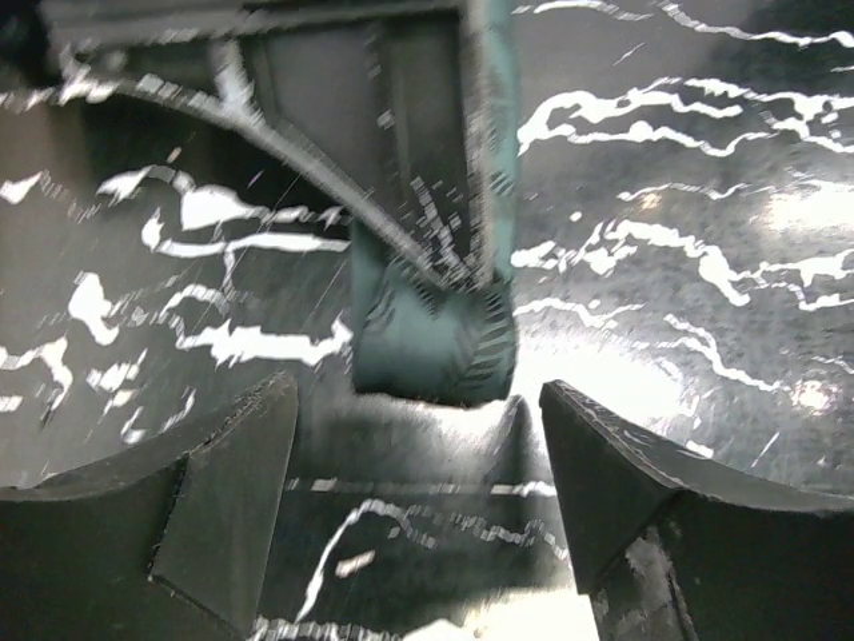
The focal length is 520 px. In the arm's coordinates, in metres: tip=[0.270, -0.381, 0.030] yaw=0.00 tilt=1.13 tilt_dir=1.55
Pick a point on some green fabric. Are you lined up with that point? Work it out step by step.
Green fabric: pixel (431, 343)
Where the gripper would land, going straight down: (421, 395)
Offset right in the image: about 0.003 m
Offset up in the image: about 0.014 m
Image right, in the arm's axes = (cos(yaw), sin(yaw)) = (cos(0.00), sin(0.00)) = (1.000, 0.000)
Image up, in the arm's axes = (-sin(yaw), cos(yaw)) = (0.000, 1.000)
Move = offset right * image right + offset up * image up = 0.003 * (1.000, 0.000) + 0.014 * (0.000, 1.000) = (0.003, 0.014) m
New position = tip + move = (0.270, -0.381) + (0.003, 0.014) = (0.273, -0.367) m
Distance to move = sqrt(0.003^2 + 0.014^2) = 0.014 m
Lined up (within 0.02 m)? 0.014 < 0.02, so yes
